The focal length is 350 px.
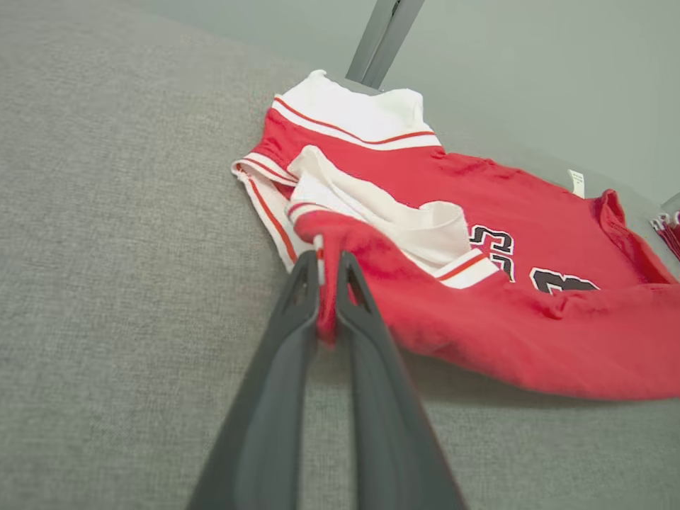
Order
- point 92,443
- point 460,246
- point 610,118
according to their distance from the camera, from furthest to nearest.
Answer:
point 610,118
point 460,246
point 92,443

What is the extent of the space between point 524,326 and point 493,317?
0.035 meters

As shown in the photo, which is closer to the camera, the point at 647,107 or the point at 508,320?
the point at 508,320

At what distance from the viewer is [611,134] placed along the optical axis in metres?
0.842

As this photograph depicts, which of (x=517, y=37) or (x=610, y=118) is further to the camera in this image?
(x=610, y=118)

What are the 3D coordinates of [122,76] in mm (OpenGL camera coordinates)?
(-156, 129, -230)

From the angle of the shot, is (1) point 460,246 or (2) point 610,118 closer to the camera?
(1) point 460,246

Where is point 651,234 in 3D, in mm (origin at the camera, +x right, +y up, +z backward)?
(408, 27, -465)

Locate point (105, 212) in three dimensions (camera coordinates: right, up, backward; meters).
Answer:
(-0.119, 0.021, -0.166)

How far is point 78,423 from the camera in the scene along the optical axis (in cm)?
12.1

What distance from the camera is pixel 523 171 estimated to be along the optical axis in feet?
1.198

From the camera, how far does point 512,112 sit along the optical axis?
2.535 ft

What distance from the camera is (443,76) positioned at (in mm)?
693

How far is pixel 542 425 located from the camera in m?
0.208

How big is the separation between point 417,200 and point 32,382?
246mm

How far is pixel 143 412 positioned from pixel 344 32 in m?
0.674

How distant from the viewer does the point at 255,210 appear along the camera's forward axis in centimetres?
20.4

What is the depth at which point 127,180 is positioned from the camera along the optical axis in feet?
0.595

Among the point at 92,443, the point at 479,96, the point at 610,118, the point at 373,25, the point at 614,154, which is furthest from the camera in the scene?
the point at 614,154

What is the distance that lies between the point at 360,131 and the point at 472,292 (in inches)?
6.36

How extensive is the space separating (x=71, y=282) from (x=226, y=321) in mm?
70

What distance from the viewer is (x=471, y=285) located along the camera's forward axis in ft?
0.710

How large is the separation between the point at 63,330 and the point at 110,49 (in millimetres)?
229
